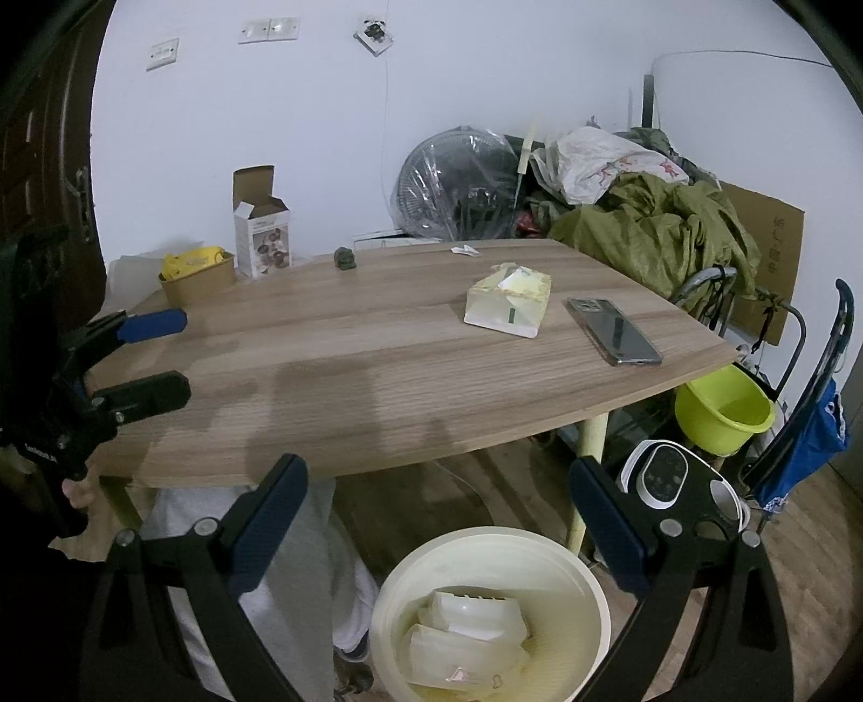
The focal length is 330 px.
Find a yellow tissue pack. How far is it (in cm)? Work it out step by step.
Position in the image: (511, 301)
Edges: (470, 288), (546, 306)
Size in the image = √((546 − 470)² + (306 − 288)²) = 78 px
True size ≈ 9.1 cm
Distance = focal length × true size / size in the image = 330 × 9.1 / 78 = 38.5 cm
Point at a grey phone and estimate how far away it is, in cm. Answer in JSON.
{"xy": [621, 342], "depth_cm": 35.4}
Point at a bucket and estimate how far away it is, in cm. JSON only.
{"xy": [492, 561], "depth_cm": 32.8}
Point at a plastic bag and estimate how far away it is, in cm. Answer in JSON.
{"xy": [453, 191], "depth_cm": 83.6}
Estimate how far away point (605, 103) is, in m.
1.070
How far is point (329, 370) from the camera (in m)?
0.325
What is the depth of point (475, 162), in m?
0.799
